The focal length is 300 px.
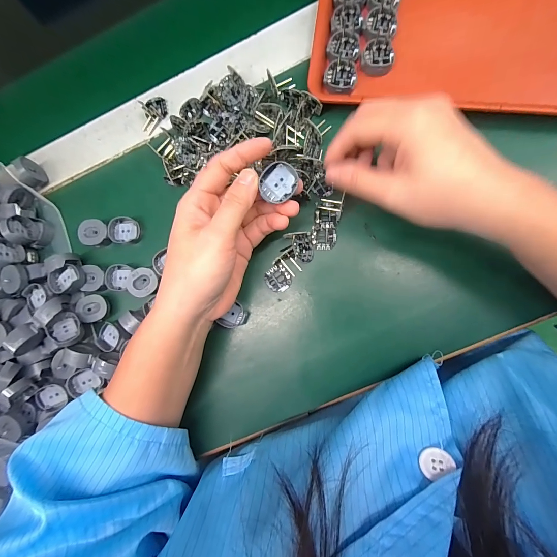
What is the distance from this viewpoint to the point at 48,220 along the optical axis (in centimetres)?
30.0

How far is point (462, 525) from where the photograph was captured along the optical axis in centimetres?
15.8

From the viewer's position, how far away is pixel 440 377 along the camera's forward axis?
0.761 ft

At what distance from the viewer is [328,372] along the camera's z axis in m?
0.267

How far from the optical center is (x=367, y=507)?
0.560 feet

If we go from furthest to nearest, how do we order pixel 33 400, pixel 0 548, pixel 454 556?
pixel 33 400, pixel 0 548, pixel 454 556

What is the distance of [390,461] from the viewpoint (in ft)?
0.607

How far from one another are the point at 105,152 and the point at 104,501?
0.303m

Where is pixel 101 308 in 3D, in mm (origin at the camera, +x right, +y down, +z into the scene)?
(-166, 28, 279)

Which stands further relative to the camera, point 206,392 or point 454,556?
point 206,392

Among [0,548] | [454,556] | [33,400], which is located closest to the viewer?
[454,556]

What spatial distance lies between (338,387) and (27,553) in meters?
0.236

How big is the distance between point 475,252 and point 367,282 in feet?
0.323

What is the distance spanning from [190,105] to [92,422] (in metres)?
0.271

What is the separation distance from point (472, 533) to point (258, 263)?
0.730ft

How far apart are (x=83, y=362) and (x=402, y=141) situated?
0.309 m

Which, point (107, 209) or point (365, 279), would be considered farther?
point (107, 209)

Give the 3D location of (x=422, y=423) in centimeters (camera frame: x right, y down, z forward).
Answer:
(9.5, 9.6, 19.7)

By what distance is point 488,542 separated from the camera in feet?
0.492

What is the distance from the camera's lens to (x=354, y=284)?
27.2 centimetres

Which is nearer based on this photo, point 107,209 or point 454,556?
point 454,556

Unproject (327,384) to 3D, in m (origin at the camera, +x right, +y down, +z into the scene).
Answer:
(0.044, 0.094, 0.265)

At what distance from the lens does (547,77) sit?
24.5 centimetres
